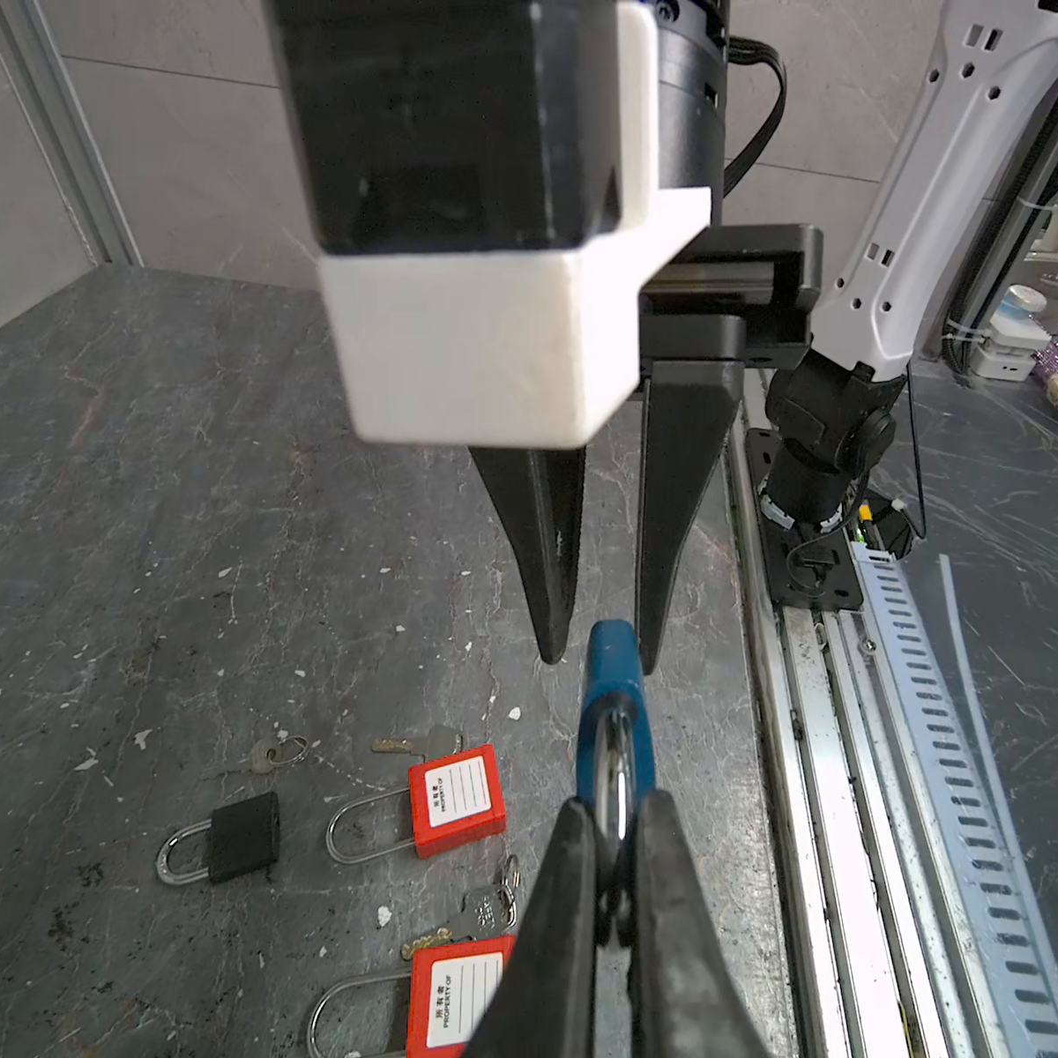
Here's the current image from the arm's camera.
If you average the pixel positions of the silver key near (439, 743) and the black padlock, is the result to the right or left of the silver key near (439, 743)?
left

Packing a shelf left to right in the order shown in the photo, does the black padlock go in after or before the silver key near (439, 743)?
before

